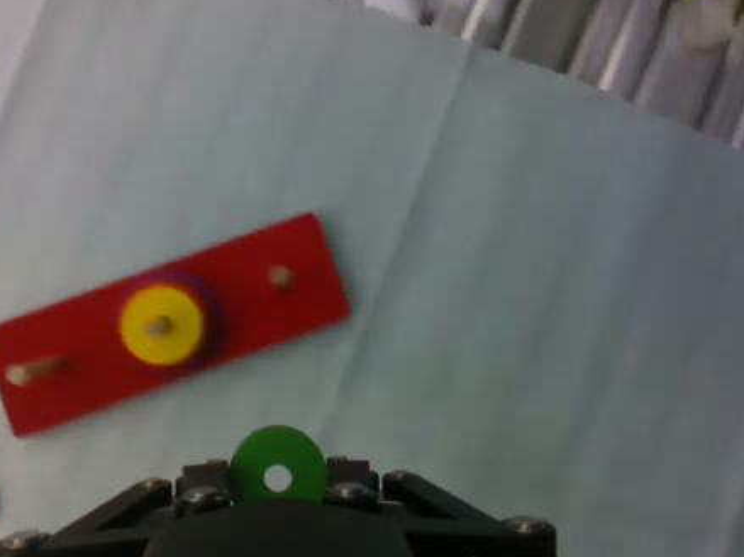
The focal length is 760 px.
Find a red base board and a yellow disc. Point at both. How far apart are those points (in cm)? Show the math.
Red base board: at (263, 314), depth ≈ 32.8 cm
Yellow disc: at (161, 319), depth ≈ 32.0 cm
Difference across the image ≈ 4.2 cm
Depth difference = 32.8 - 32.0 = 0.8 cm
Total distance = sqrt(difference across the image^2 + depth difference^2) = sqrt(4.2^2 + 0.8^2) = 4.3 cm
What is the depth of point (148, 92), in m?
0.342
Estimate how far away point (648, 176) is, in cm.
34.1
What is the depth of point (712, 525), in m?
0.330
